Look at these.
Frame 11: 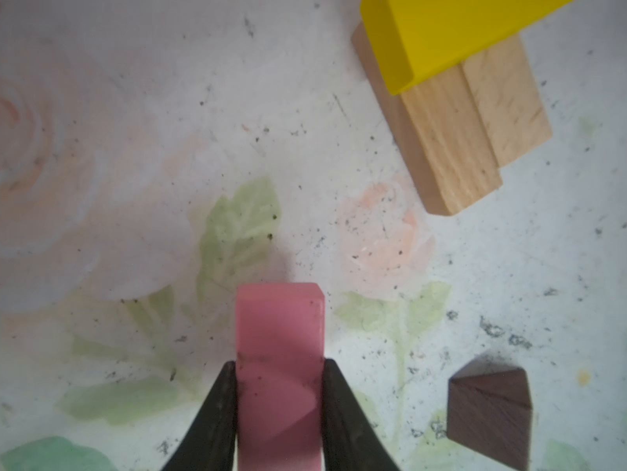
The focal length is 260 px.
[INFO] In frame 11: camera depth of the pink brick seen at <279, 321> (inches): 3
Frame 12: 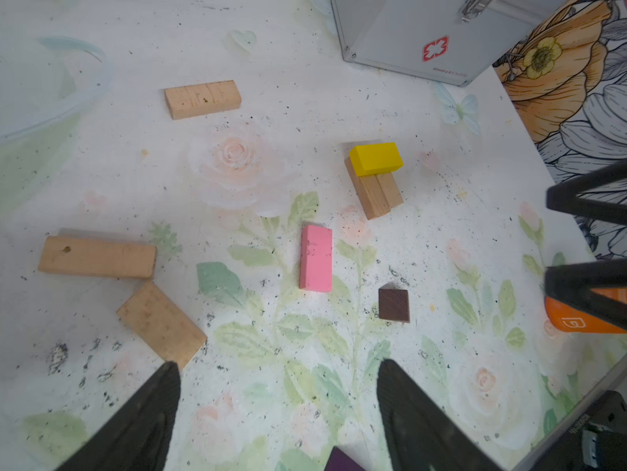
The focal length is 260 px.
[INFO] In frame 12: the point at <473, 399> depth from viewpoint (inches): 13
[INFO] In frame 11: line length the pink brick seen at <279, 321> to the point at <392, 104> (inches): 3
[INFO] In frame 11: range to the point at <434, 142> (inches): 4
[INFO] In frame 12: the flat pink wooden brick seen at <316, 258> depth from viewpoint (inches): 10
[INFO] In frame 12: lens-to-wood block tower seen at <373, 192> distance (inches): 13
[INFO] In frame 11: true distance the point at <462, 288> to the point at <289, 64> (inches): 5
